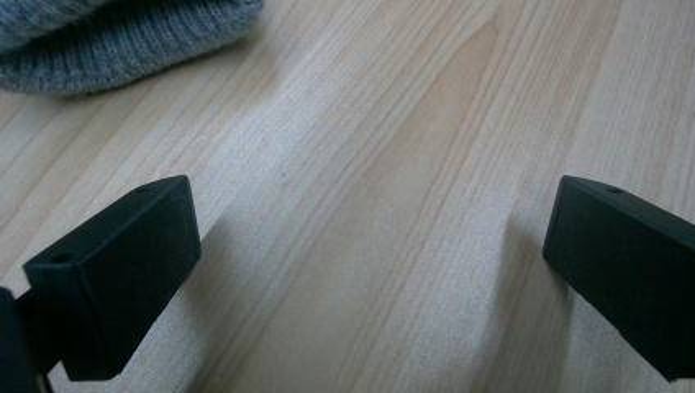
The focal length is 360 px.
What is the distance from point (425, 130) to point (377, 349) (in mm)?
65

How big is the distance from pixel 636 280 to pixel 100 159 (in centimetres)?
13.6

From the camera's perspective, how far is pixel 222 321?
8.9 cm

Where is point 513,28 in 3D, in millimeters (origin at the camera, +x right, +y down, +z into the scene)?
(60, -61, 127)

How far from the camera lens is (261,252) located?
0.313ft

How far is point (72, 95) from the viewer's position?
11.4cm

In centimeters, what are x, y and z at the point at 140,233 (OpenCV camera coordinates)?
(-3.6, 0.6, 6.2)

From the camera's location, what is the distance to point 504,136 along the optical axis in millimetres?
110

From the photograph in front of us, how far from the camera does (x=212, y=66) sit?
119mm

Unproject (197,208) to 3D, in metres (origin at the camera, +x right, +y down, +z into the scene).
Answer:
(-0.042, 0.003, 0.100)

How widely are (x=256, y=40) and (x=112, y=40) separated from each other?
4.5cm

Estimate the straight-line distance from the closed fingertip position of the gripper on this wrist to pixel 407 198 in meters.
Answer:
0.012

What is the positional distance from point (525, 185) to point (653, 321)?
0.049m

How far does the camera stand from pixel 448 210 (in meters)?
0.101

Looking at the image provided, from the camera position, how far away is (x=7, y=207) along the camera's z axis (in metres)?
0.100

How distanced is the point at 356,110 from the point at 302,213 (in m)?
0.038

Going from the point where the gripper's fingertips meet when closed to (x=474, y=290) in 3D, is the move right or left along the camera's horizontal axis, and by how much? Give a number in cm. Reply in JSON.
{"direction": "right", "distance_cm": 2.3}

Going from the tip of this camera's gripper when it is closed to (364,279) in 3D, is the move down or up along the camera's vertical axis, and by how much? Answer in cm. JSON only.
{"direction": "down", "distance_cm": 2.0}

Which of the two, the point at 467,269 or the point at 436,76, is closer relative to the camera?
the point at 467,269

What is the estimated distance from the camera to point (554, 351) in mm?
87

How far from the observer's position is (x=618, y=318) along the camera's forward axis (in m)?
0.068

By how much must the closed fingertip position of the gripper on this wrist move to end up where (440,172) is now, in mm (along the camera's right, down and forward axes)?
(17, -9, -7)

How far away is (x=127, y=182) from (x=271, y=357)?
0.213ft

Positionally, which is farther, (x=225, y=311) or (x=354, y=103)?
(x=354, y=103)
